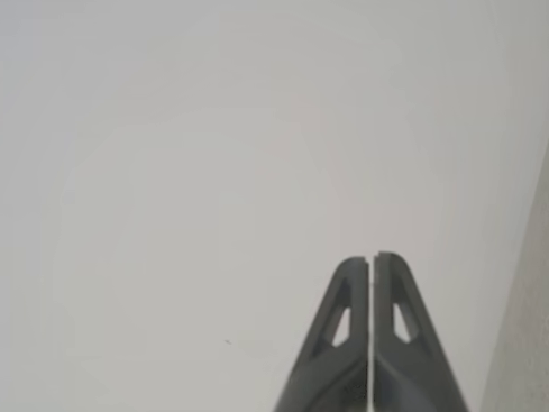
the point at <510, 74> distance from viewpoint: 22.1 in
distance camera to the point at <210, 85>: 24.6 in
the point at <175, 11> vs the point at <14, 131> farther: the point at <14, 131>
closer to viewer the point at <124, 78> vs the point at <453, 337>: the point at <124, 78>
depth of the point at <200, 48>: 23.9 in
